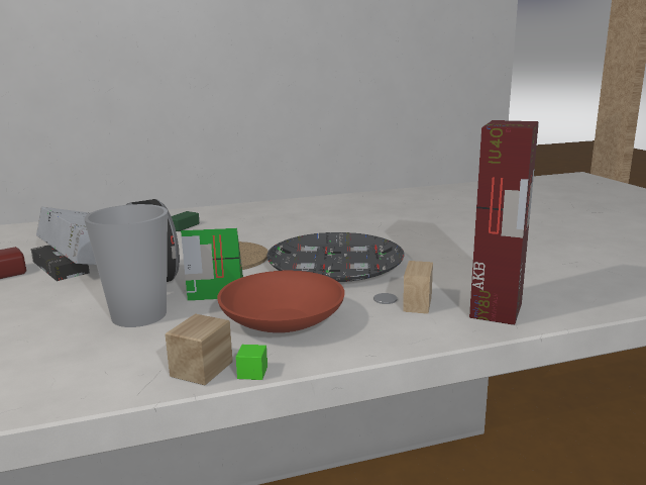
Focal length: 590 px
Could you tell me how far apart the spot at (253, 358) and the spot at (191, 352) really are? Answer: 44mm.
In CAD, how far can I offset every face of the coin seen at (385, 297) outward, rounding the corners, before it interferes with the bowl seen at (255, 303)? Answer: 45mm.
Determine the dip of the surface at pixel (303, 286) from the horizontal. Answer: 43 deg.
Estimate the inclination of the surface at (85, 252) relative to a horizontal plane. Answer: 90 deg.
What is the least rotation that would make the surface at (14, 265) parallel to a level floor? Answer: 89 deg.
